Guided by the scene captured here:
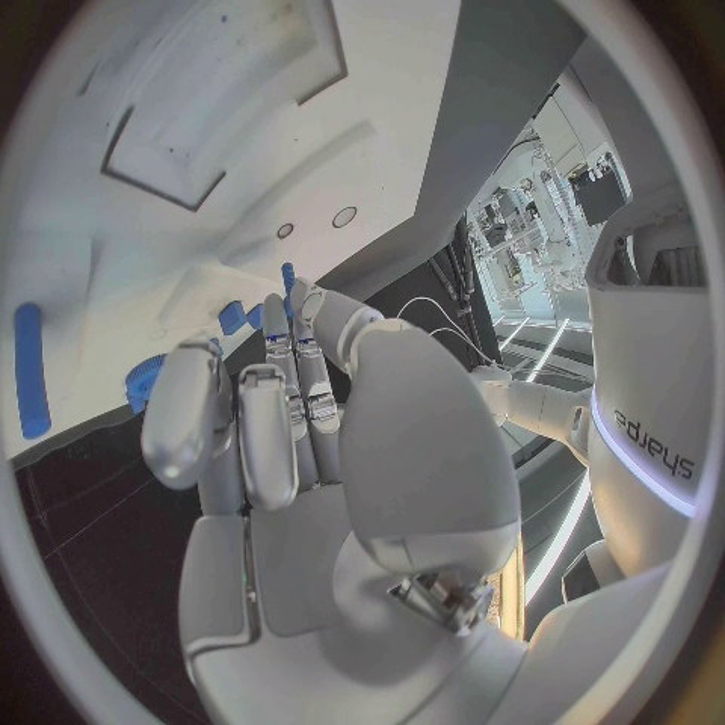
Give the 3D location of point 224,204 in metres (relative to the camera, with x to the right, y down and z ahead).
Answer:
(-0.065, -0.062, 0.077)

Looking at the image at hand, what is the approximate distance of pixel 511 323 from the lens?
3581 millimetres

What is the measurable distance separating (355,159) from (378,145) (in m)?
0.016

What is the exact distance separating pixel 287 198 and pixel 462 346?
693 mm

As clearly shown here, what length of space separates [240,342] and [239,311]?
0.147m

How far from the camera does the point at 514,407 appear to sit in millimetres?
387

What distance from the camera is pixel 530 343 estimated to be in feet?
11.095

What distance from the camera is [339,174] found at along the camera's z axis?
0.105m

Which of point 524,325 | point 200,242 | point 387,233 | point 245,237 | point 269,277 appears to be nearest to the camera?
point 200,242

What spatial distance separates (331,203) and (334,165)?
0.031m

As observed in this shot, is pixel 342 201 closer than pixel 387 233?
Yes

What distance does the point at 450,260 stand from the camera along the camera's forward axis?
66.1 cm

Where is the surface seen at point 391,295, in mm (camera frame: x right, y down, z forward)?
(118, -171, 637)

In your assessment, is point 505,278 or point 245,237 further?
point 505,278

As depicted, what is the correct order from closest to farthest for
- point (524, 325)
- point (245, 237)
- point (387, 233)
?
point (245, 237) < point (387, 233) < point (524, 325)

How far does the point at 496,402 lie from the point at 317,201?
1.608 feet

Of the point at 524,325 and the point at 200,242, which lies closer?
the point at 200,242

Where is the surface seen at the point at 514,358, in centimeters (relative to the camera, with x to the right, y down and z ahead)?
(337.4, -5.1, 354.8)

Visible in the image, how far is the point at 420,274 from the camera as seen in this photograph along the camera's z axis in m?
0.636

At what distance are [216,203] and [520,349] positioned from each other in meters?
4.997

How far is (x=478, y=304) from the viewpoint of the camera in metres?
1.209

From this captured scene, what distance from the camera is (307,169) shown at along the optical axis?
88 mm

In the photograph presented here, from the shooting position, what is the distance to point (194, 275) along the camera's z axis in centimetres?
10.4
